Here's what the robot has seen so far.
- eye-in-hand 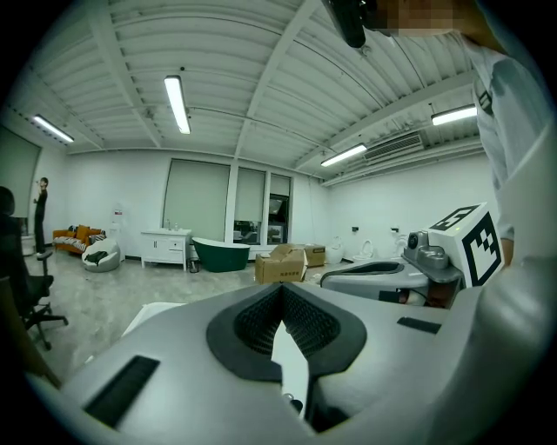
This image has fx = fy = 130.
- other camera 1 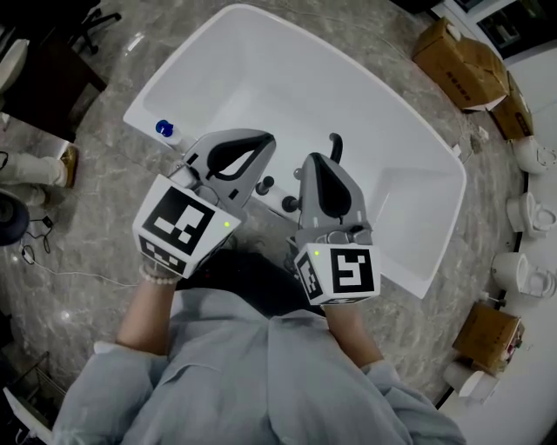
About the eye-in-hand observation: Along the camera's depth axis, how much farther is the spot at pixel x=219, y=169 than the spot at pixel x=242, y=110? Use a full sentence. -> The spot at pixel x=219, y=169 is more remote from the camera than the spot at pixel x=242, y=110 by 1.41 m.
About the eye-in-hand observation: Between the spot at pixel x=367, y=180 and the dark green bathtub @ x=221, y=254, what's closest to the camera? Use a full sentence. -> The spot at pixel x=367, y=180 and the dark green bathtub @ x=221, y=254 differ in depth, and the closer of them is the dark green bathtub @ x=221, y=254.
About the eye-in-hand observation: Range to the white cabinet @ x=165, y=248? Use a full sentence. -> In camera coordinates, the white cabinet @ x=165, y=248 has a depth of 2.18 m.
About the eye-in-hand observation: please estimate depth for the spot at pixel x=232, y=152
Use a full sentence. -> The scene depth at the spot at pixel x=232, y=152 is 3.09 m.
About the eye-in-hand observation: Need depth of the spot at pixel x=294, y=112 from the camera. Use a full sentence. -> Seen from the camera, the spot at pixel x=294, y=112 lies at a depth of 1.86 m.
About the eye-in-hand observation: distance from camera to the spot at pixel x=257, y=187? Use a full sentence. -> The camera sees the spot at pixel x=257, y=187 at a depth of 3.75 m.
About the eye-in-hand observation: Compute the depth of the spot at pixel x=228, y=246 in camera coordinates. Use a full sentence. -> Relative to the camera, the spot at pixel x=228, y=246 sits at a depth of 2.86 m.
